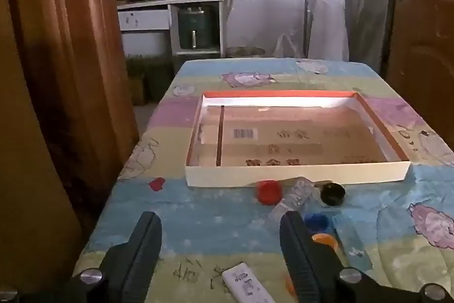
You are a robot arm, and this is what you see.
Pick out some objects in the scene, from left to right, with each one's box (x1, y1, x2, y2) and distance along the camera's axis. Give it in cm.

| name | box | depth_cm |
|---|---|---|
| red round lid | [256, 180, 282, 206] | 34.8 |
| clear plastic bottle | [268, 178, 316, 233] | 32.8 |
| orange ring | [312, 233, 338, 250] | 28.0 |
| black round lid | [320, 182, 346, 206] | 33.8 |

